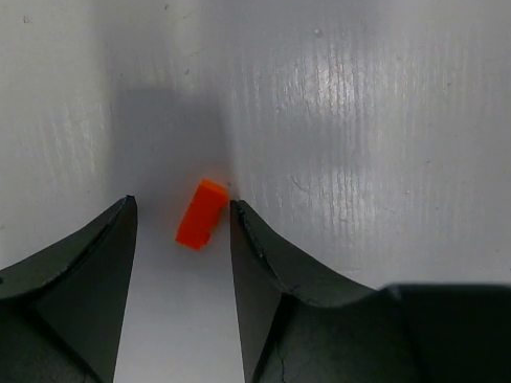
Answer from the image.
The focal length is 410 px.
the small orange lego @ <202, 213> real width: 1.3 cm
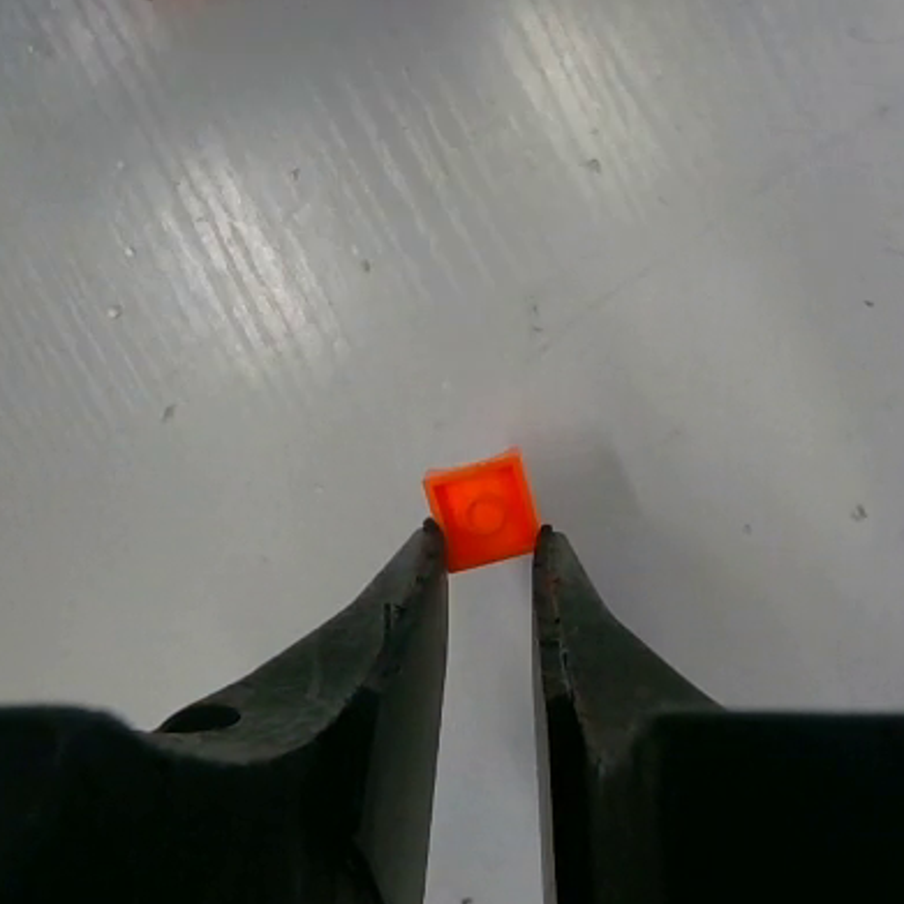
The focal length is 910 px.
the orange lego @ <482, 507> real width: 1.6 cm
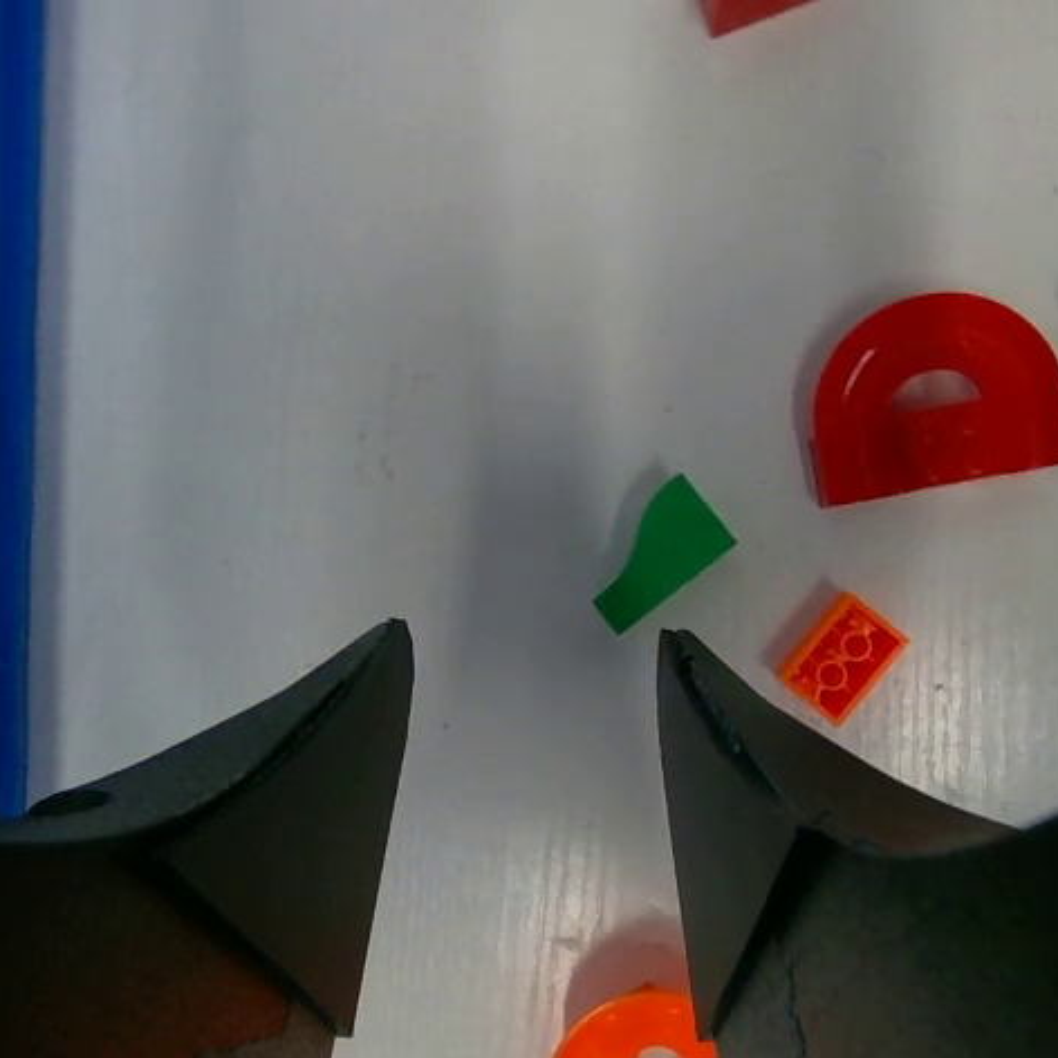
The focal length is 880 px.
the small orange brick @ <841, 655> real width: 1.8 cm
